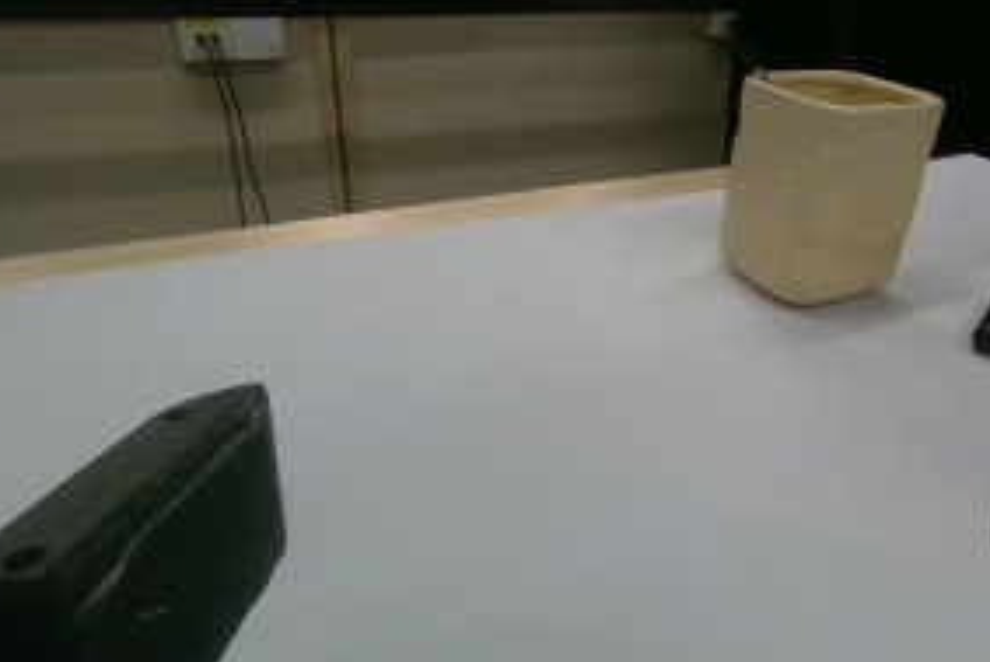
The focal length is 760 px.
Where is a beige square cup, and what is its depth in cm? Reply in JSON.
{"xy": [837, 127], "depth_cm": 35.6}
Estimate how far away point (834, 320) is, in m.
0.402
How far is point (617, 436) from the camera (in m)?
0.306
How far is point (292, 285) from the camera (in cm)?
40.8
